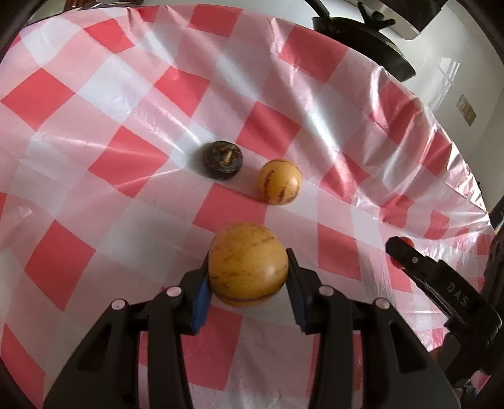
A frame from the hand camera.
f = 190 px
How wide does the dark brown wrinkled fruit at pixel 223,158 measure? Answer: About 0.038 metres
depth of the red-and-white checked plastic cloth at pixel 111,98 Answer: About 0.111 metres
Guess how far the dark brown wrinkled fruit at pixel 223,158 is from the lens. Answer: About 0.175 metres
